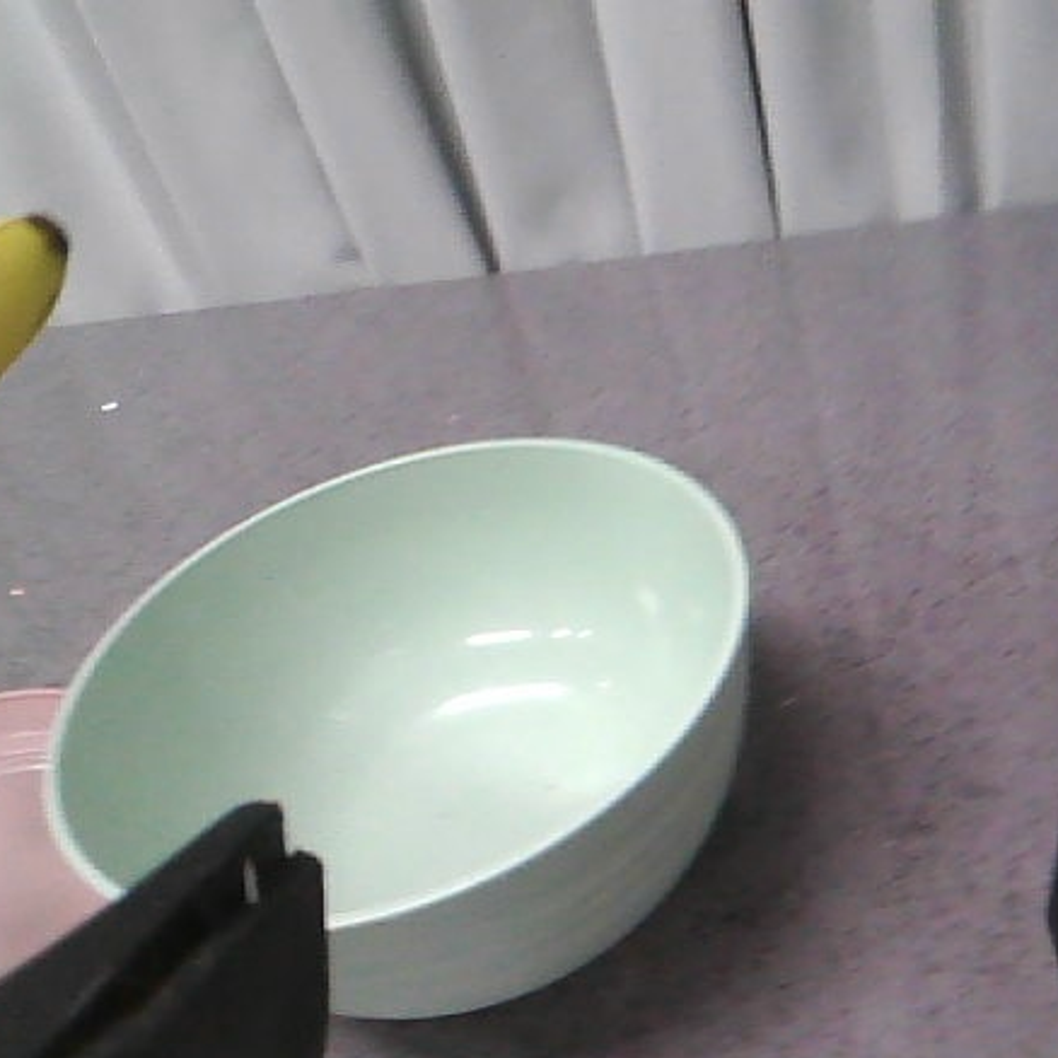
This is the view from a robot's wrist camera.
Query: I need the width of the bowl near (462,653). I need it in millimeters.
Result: 193 mm.
